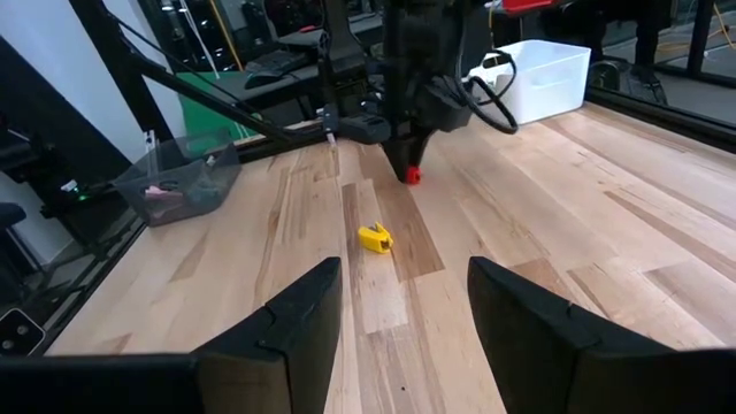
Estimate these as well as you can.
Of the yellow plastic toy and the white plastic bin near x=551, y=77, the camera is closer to the yellow plastic toy.
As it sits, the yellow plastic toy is 0.7 in tall.
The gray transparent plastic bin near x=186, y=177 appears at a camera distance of 21.3 in.
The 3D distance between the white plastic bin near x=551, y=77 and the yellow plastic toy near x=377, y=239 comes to 14.5 in.
